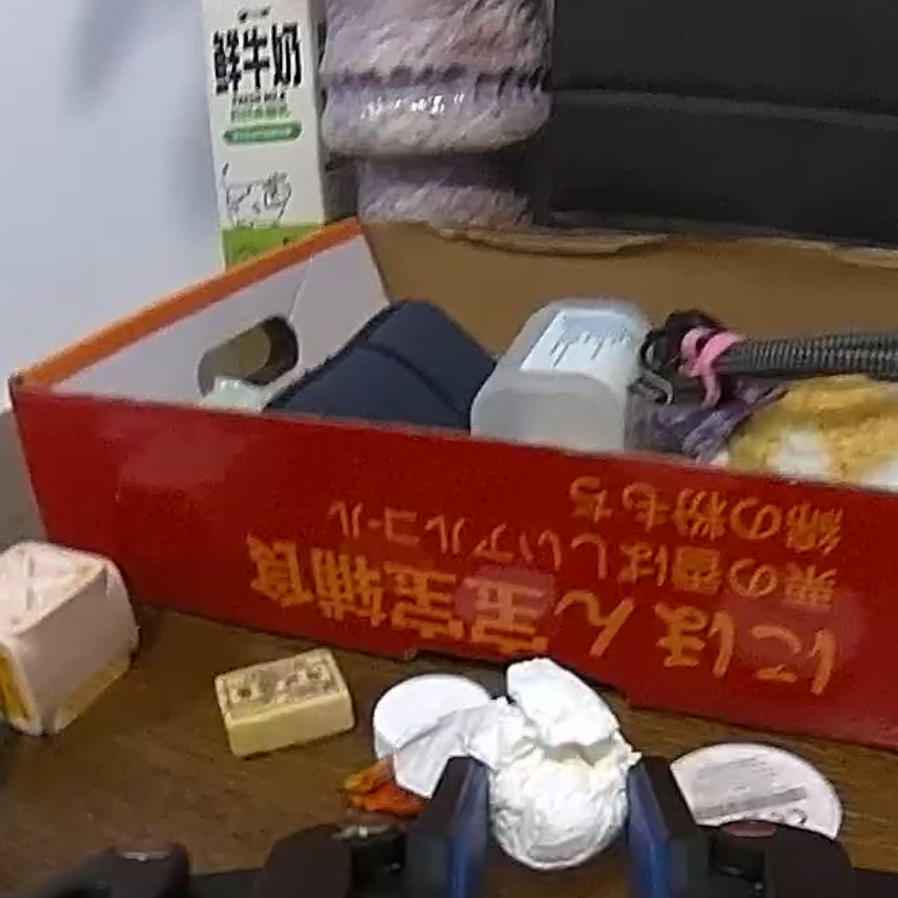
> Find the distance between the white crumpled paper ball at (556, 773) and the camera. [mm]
143 mm
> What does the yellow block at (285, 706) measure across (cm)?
3 cm
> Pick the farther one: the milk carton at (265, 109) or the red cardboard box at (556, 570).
the milk carton
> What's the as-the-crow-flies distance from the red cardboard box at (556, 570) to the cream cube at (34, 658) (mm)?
133 mm
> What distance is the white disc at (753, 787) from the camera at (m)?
0.21 m
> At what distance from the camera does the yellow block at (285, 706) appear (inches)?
9 in
